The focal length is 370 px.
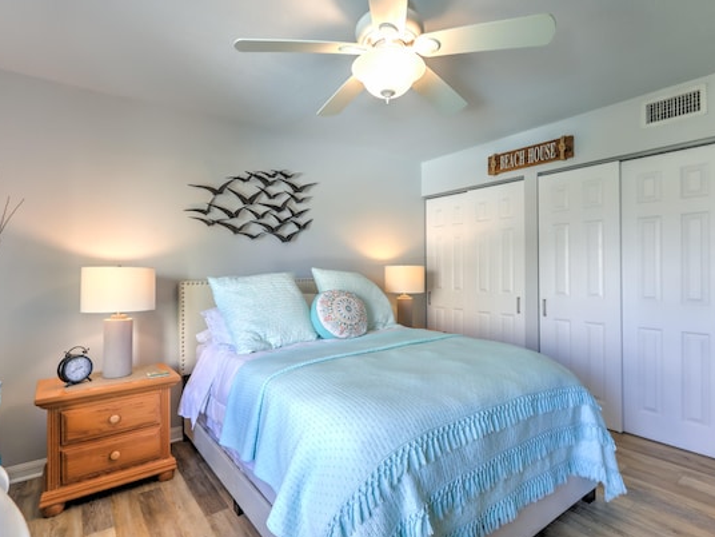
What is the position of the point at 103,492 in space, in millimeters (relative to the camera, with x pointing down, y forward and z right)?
(1187, 1911, -1350)

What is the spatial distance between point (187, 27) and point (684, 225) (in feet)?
10.3

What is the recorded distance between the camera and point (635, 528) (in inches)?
67.9

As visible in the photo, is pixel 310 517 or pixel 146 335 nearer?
pixel 310 517

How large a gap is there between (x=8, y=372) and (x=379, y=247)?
2.91 m

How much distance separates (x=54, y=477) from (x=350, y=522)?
1638 millimetres

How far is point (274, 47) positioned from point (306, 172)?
179 cm

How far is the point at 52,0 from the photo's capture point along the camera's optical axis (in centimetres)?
156

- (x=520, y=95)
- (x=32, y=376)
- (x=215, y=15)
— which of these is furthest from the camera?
(x=520, y=95)

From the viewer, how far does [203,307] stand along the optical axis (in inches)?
101

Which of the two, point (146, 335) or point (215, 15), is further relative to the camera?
point (146, 335)

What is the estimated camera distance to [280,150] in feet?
10.1

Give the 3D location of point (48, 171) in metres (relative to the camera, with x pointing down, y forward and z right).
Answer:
(-0.58, 2.17, -1.85)

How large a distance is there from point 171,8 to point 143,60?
0.53 meters

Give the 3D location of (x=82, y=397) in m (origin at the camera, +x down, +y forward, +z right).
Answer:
(0.64, 1.79, -1.37)

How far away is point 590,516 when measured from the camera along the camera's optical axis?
1.80 m

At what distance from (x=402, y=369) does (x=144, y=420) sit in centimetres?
146

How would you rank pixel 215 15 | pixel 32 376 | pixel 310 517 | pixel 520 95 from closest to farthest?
pixel 310 517, pixel 215 15, pixel 32 376, pixel 520 95

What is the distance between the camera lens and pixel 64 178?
222 centimetres

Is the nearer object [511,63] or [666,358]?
[511,63]

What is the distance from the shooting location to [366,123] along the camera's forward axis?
298cm

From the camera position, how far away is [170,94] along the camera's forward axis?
2.38 metres

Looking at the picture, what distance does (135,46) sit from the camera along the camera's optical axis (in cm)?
188
